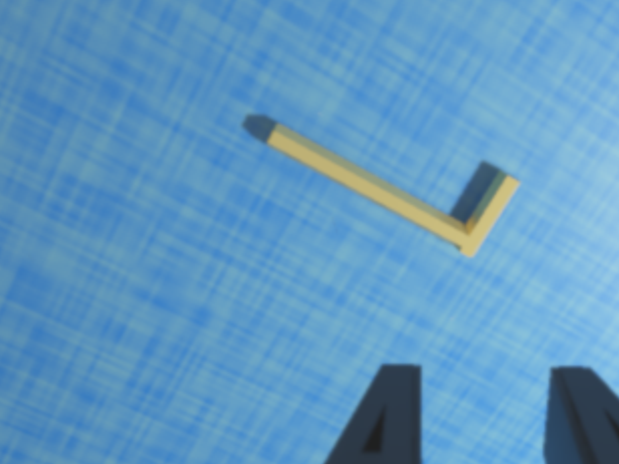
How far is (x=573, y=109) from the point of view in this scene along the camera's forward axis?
0.847ft

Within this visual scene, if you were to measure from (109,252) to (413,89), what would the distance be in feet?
0.406

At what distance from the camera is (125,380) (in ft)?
0.993

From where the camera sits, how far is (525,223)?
0.273m

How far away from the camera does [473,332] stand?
288mm

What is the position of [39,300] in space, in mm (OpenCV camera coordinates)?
(-98, 26, 293)

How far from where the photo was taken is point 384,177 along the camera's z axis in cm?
27.0

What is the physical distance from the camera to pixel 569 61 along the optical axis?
0.830 ft

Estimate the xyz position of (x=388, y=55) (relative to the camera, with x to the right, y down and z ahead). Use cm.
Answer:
(2.7, -5.9, 25.7)

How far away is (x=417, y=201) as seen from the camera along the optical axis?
0.267 metres

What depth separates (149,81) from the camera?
0.265 metres

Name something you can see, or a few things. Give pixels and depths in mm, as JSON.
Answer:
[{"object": "hex key", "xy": [398, 197], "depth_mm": 265}]
